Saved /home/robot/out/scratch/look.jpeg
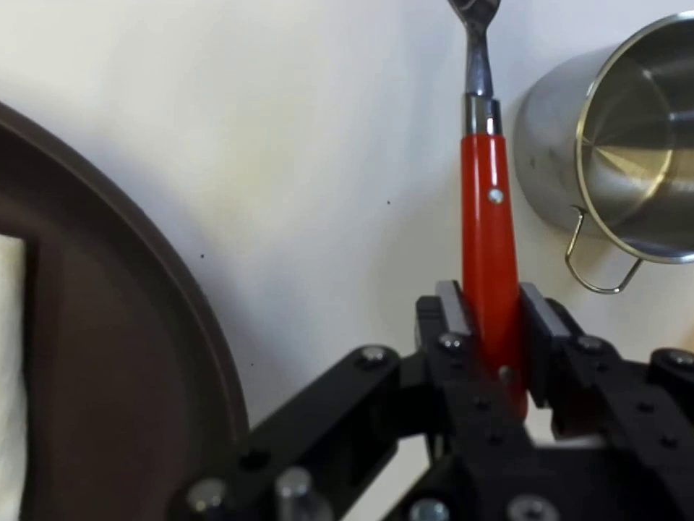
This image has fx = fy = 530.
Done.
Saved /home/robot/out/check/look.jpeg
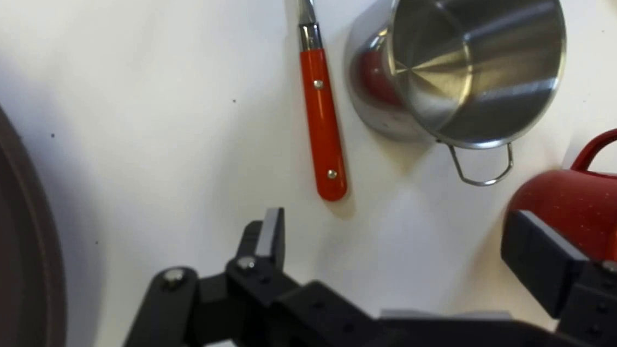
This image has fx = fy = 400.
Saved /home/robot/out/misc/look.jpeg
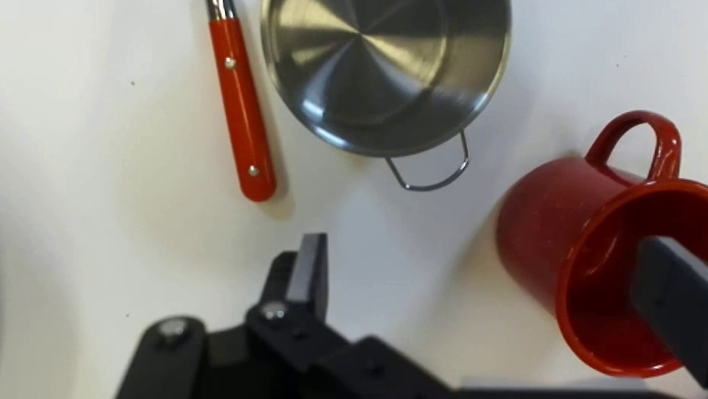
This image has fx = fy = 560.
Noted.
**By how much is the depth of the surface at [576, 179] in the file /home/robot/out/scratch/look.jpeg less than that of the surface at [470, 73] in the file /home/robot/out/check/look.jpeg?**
53 mm

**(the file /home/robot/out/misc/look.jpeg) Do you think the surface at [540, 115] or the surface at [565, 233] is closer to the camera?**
The surface at [565, 233]

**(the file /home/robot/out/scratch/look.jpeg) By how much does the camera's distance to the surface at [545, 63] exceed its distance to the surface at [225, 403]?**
36 mm

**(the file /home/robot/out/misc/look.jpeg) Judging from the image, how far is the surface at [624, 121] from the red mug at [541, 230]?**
72 mm

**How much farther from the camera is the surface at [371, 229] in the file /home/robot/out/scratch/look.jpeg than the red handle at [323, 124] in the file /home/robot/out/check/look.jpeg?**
34 mm

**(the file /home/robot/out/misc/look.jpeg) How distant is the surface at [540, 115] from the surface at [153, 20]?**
196 mm

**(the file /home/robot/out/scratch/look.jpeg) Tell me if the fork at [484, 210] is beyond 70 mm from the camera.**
Yes

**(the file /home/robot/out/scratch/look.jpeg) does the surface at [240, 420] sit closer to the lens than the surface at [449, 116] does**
Yes

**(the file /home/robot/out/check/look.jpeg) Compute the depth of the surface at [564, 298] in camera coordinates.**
121 mm

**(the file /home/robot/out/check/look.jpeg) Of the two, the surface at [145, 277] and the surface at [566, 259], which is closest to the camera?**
The surface at [566, 259]

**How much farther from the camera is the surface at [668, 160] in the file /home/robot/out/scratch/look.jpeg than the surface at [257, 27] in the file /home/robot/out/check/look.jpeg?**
34 mm

